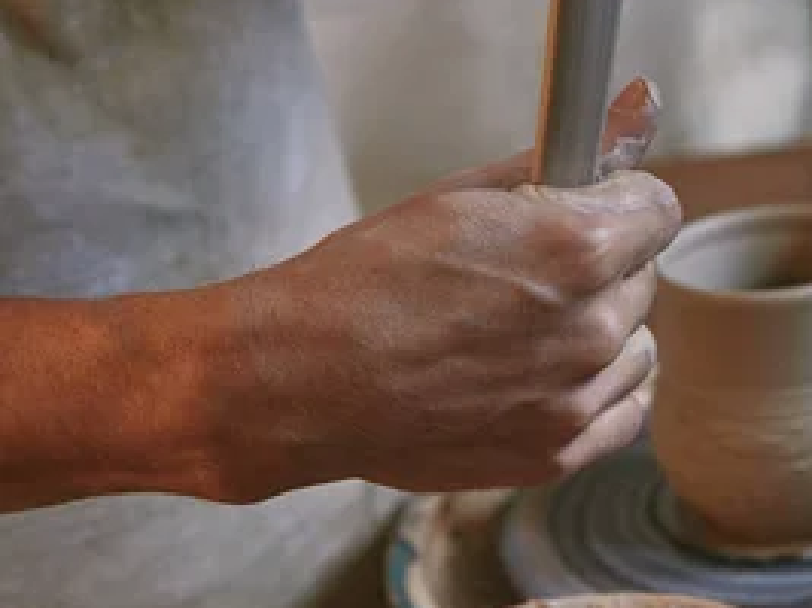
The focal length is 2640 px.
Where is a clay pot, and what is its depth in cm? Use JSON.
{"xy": [786, 378], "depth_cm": 111.4}
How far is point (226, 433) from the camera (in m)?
0.935
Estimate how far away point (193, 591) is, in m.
1.159
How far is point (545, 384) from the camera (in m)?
0.946
